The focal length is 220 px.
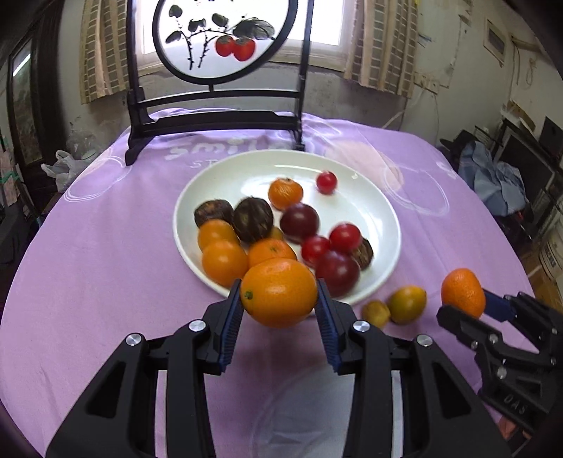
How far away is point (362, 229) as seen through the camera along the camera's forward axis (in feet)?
0.83

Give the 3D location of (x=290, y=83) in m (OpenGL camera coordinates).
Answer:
(0.054, 0.684, -0.830)

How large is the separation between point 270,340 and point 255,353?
0.02m

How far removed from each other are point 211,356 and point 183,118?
447 mm

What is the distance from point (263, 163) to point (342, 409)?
316mm

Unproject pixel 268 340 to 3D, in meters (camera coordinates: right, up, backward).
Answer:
(-0.008, -0.090, -0.164)

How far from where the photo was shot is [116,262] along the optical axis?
7.62 inches

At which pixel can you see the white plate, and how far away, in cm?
(384, 218), 24.3 cm

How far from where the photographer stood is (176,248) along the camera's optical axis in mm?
218

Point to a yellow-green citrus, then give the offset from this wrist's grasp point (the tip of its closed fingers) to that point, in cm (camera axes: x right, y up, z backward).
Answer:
(406,304), offset (11.6, -3.0, -3.2)

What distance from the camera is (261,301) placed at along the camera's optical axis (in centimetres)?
9.4

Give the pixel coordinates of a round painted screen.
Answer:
[217, 38]

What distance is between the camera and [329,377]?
5.68 inches

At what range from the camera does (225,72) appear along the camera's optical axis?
0.30m

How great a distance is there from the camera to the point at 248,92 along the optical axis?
0.34 m

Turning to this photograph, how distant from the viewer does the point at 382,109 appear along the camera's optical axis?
2.902ft

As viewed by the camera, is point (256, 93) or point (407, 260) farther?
point (256, 93)

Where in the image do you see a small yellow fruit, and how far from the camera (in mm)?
(375, 313), 165 mm

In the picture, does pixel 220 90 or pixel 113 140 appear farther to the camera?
pixel 113 140

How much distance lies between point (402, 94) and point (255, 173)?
868 mm

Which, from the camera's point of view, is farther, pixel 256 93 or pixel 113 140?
pixel 113 140
